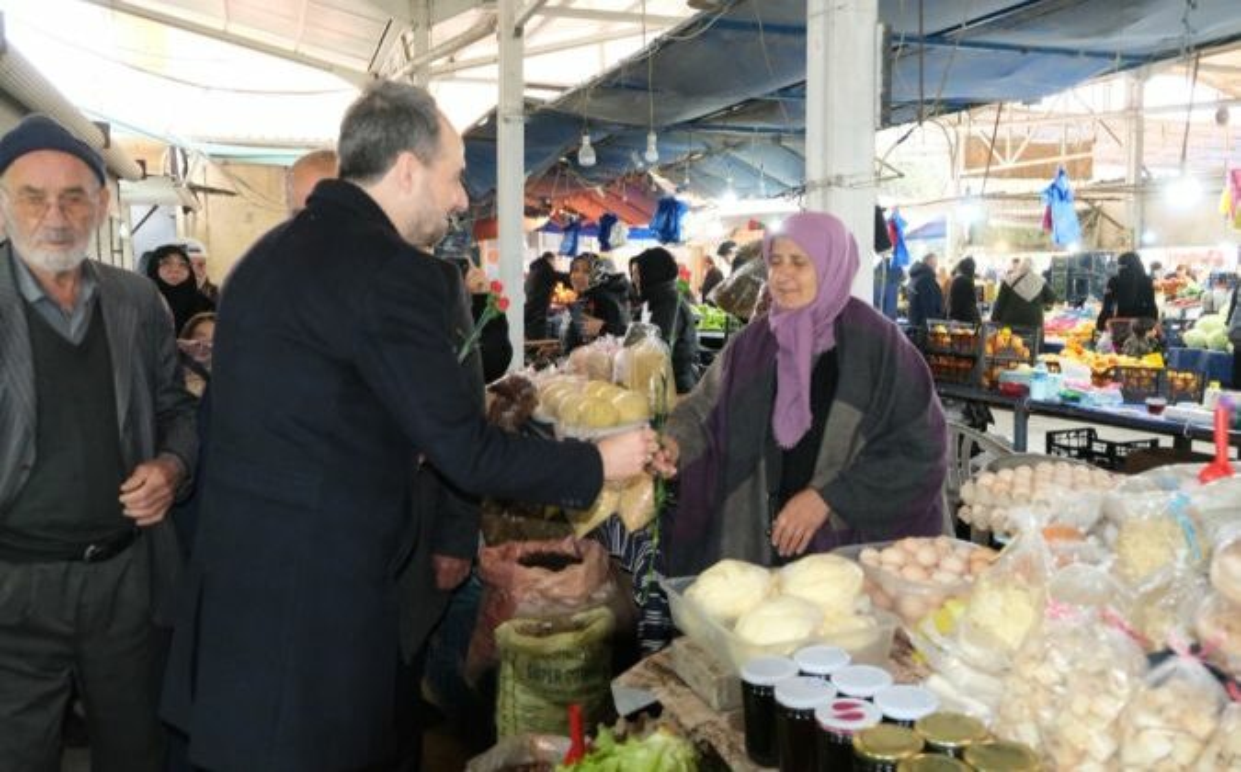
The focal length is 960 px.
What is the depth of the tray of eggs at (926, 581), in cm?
205.3
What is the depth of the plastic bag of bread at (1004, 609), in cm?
166.5
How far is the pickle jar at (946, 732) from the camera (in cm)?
135.7
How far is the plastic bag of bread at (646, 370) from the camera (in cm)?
345.5
